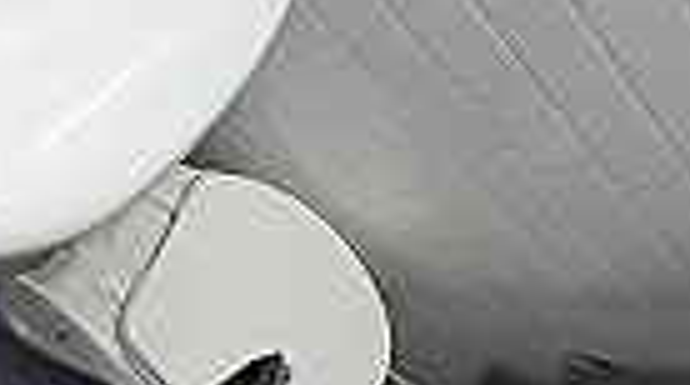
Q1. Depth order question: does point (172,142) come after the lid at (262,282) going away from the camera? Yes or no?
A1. no

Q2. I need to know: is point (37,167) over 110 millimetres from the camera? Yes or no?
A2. yes

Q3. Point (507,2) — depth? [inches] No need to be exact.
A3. ~19 inches

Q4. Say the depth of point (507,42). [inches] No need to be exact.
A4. ~20 inches

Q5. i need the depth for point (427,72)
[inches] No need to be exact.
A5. ~22 inches

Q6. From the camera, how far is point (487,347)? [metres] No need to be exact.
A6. ~1.02 metres

